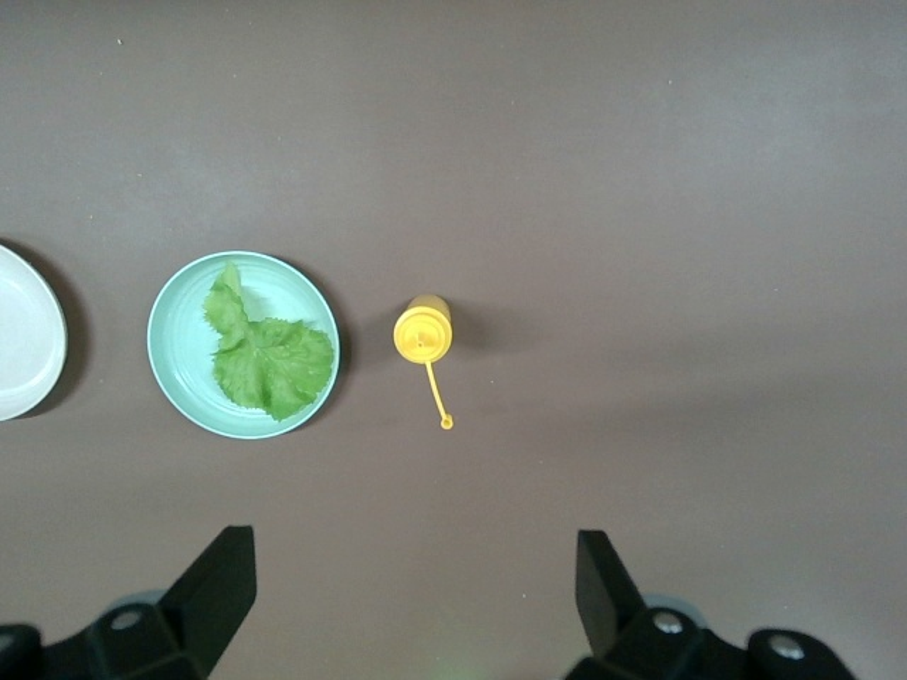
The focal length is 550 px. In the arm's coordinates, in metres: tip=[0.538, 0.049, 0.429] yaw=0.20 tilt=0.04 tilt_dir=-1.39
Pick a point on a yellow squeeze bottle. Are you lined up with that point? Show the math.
Yellow squeeze bottle: pixel (423, 332)
Going straight down, the gripper lands at: (440, 360)
Offset right in the picture ≈ -0.014 m
Offset up in the picture ≈ 0.025 m
Picture right, in the arm's axes = (cos(yaw), sin(yaw)) = (cos(0.20), sin(0.20)) = (0.980, 0.199)
Picture up, in the arm's axes = (-sin(yaw), cos(yaw)) = (-0.199, 0.980)
Move = offset right · picture right + offset up · picture up = -0.014 · (0.980, 0.199) + 0.025 · (-0.199, 0.980) = (-0.019, 0.022) m
Target = tip + move = (0.538, 0.049) + (-0.019, 0.022) = (0.519, 0.071) m
Length of the move = √((-0.019)² + 0.022²) = 0.029 m
Lined up (within 0.02 m)? 0.029 ≥ 0.02, so no
